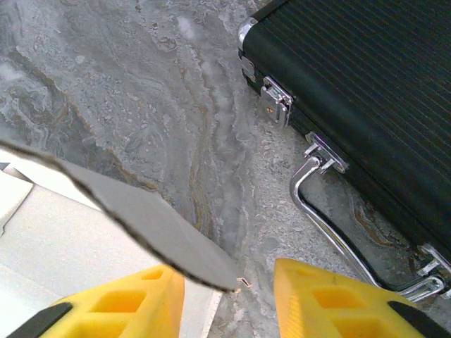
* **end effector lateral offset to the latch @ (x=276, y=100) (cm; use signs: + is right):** +3.3
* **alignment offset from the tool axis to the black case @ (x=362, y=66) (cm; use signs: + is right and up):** [+8.0, +5.8]
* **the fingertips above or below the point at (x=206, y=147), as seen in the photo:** below
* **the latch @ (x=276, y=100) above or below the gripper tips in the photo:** above
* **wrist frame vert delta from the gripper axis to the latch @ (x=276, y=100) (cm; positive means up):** +3.5
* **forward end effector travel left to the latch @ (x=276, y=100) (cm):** 11.5
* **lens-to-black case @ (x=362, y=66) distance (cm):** 16.1
